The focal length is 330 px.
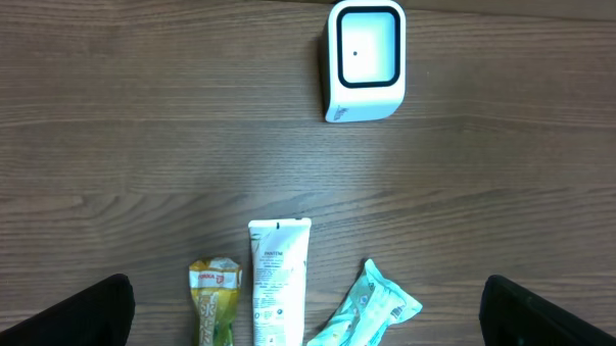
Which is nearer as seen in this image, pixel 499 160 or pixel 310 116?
pixel 310 116

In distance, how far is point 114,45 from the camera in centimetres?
40.4

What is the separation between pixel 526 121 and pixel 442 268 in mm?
246

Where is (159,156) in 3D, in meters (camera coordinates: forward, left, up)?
(0.395, 0.178, 0.020)

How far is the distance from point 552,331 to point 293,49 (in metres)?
0.425

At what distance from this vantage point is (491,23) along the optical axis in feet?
1.606

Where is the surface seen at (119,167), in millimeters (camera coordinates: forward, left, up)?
(387, 224, 6)

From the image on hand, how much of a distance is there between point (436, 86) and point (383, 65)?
0.415ft

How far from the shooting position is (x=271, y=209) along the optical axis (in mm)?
407

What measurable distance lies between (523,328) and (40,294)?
45.6 centimetres

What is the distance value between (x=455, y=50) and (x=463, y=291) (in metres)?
0.332

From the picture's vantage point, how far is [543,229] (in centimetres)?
46.1

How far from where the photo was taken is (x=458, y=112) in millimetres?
463

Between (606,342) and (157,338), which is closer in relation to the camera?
(606,342)

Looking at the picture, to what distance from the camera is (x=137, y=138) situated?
0.394m

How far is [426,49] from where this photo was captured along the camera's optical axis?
46.8 cm

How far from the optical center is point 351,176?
428 mm

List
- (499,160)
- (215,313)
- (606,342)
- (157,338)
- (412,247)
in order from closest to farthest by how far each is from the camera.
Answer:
(606,342) → (215,313) → (157,338) → (412,247) → (499,160)

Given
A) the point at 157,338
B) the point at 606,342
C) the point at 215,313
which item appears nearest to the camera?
the point at 606,342

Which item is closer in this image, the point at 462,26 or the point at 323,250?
the point at 323,250

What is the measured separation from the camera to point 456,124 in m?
0.461

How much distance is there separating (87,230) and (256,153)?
0.214 m

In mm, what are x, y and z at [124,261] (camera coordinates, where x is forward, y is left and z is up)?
(374, 211, -102)
